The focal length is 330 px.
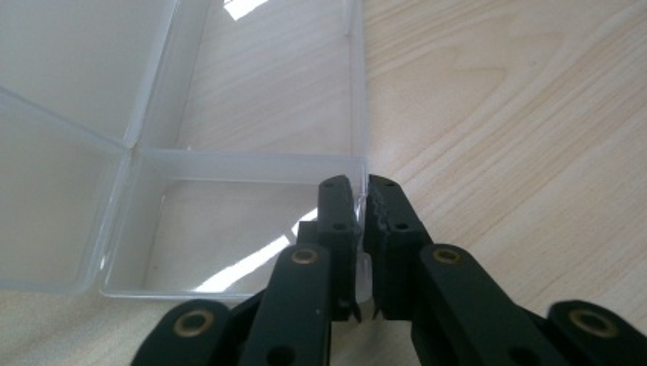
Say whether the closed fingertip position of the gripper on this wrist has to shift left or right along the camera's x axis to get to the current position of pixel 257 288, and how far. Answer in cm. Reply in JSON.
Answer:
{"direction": "left", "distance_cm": 3.0}

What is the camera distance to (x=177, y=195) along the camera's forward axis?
0.117m

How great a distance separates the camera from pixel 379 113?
135mm

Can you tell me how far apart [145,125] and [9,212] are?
0.172 feet

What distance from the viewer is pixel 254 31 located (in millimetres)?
149

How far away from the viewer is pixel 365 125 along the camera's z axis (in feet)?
0.432

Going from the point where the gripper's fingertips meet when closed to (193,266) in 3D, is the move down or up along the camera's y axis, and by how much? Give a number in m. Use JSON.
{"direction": "down", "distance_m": 0.020}

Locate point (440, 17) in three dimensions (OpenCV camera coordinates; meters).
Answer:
(0.056, -0.080, 0.159)

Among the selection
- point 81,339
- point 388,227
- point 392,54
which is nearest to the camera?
point 388,227

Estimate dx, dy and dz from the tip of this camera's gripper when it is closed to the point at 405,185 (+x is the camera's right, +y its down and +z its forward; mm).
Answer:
(21, -7, 9)

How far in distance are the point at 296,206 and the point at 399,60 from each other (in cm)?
8.2

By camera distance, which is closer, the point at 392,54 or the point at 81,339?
the point at 81,339

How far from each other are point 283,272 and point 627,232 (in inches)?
5.13

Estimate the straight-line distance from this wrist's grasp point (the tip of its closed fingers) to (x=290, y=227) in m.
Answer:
0.022

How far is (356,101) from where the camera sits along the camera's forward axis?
0.135 m

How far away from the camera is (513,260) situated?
0.113 metres

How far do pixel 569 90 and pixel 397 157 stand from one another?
88 millimetres

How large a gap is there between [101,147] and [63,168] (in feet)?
0.048

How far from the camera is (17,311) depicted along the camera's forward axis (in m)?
0.100

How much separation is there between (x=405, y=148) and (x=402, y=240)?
63 mm

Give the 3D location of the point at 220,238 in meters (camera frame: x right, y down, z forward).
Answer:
(-0.035, 0.019, 0.111)

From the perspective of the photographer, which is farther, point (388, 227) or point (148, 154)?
point (148, 154)

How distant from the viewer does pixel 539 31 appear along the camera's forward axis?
15.9 cm

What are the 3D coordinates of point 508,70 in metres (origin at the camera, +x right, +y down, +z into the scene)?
(0.083, -0.051, 0.148)

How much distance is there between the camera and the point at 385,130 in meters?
0.132

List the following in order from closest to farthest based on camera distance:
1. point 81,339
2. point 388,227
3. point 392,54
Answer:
point 388,227 < point 81,339 < point 392,54

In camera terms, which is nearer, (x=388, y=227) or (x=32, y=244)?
(x=388, y=227)
